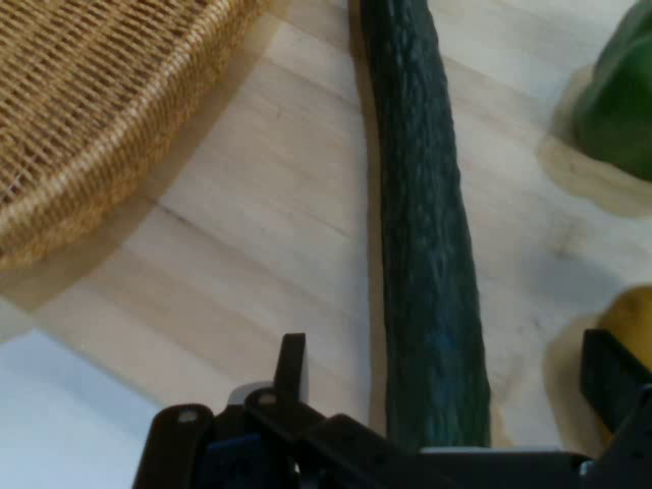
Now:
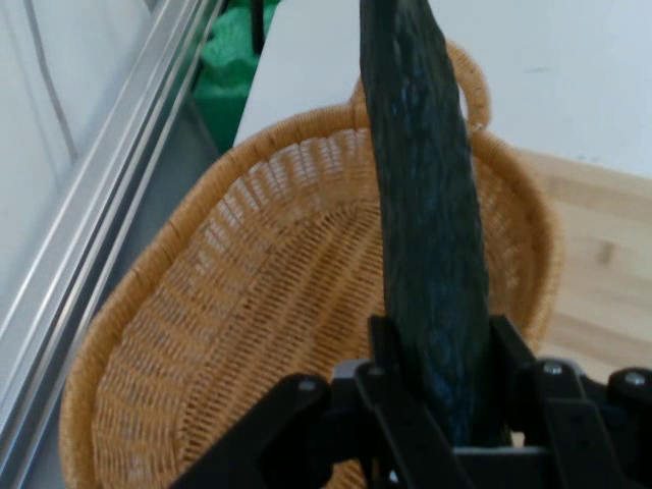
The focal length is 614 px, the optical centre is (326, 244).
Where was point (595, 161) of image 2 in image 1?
out of view
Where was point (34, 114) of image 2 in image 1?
out of view
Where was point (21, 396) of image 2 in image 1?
out of view
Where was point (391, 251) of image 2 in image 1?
moved
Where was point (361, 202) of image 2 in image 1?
out of view
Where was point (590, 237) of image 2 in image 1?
out of view
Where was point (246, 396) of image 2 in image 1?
out of view
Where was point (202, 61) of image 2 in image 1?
out of view
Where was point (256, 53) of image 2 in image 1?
out of view
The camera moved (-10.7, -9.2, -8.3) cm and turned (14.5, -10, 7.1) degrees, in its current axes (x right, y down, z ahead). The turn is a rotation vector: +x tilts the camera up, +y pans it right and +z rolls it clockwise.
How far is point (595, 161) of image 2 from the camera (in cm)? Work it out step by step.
Match in image 1: out of view, so can't triangulate
Estimated depth ≈ 50.9 cm
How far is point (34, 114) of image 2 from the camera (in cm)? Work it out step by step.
Match in image 1: out of view, so can't triangulate
Estimated depth ≈ 58.5 cm
